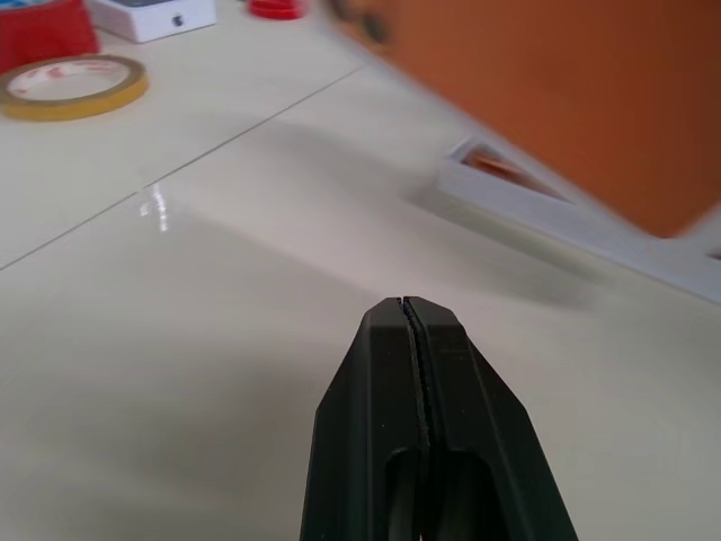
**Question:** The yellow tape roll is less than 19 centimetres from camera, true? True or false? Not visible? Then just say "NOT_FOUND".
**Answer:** false

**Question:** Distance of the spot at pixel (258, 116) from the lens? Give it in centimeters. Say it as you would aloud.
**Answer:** thirty-three centimetres

